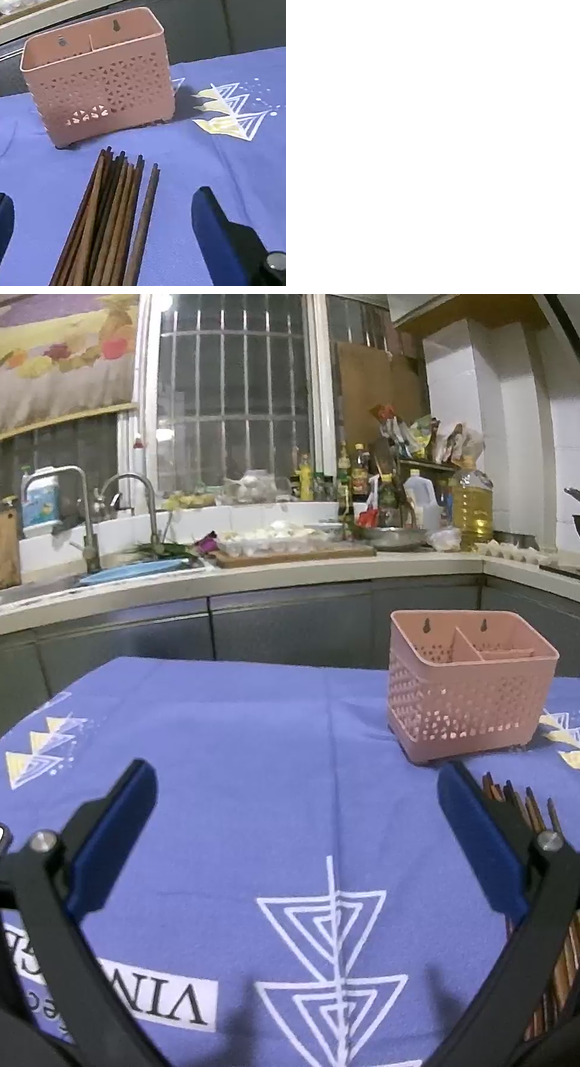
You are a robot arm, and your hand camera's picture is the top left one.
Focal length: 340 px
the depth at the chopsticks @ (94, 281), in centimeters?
Depth: 22.8 cm.
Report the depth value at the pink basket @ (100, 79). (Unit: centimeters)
Maybe 36.0 cm.
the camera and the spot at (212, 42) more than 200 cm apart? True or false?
False
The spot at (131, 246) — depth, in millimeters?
The depth is 256 mm.
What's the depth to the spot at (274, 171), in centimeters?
Its depth is about 28.4 cm.
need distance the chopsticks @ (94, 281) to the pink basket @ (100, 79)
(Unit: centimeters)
Estimated: 21.5 cm.
